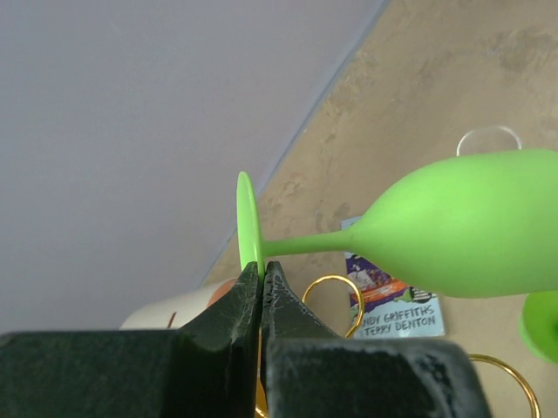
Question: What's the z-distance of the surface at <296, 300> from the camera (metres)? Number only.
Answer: 0.098

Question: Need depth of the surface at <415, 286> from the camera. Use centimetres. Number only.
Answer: 17.2

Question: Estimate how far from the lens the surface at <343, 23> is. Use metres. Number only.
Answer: 0.710

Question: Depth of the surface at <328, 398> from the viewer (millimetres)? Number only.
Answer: 30

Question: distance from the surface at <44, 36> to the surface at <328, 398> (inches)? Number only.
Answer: 20.9

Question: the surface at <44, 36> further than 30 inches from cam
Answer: No.

